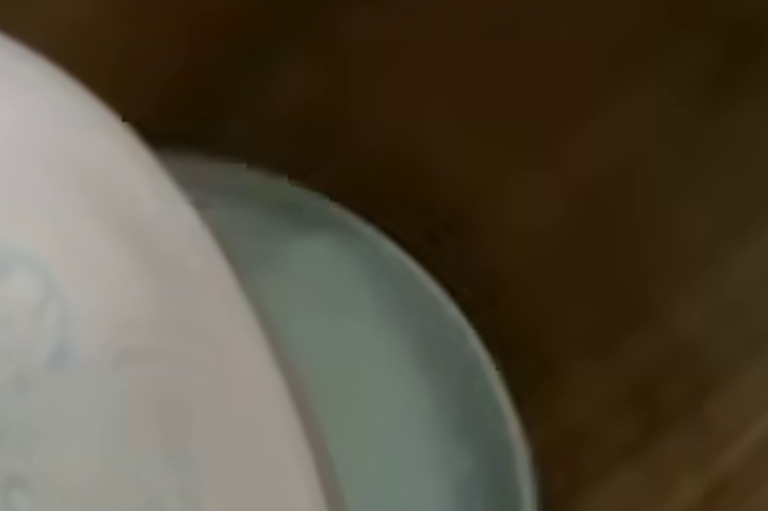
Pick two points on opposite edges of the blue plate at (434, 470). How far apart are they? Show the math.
Physical size ≈ 4.9 cm
Opposite edges: (326, 433), (488, 359)
Apparent size = √((488 − 326)² + (433 − 359)²) = 178 px
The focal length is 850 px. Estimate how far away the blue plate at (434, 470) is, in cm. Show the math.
Depth = focal length × physical size ÷ apparent size = 850 × 4.9 ÷ 178 = 23.4 cm
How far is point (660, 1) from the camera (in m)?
0.204
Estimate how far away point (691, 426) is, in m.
0.216
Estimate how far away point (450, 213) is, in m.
0.218
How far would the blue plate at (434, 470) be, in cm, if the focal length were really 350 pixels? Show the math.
Depth = focal length × physical size ÷ apparent size = 350 × 4.9 ÷ 178 = 9.6 cm
